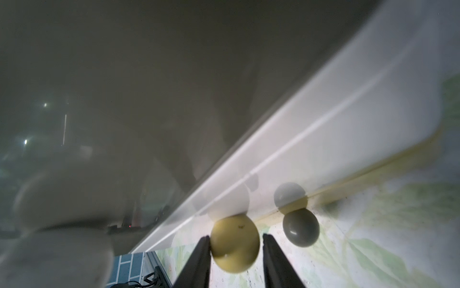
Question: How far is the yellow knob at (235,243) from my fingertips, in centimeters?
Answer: 1.3 centimeters.

